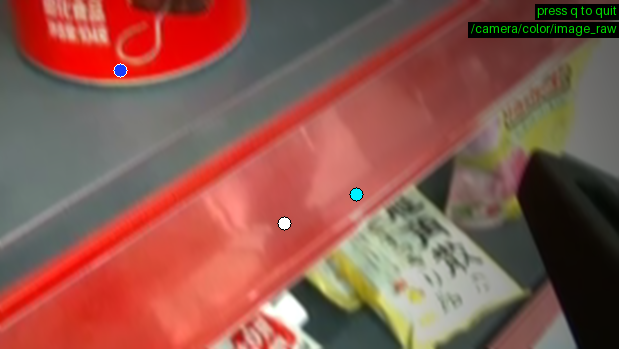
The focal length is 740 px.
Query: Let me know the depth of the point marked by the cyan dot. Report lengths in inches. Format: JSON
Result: {"result_in": 8.2}
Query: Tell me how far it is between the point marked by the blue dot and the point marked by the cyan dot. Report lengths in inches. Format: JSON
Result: {"result_in": 2.8}
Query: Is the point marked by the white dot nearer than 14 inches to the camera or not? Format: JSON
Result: {"result": true}
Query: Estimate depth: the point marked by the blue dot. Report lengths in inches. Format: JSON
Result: {"result_in": 7.3}
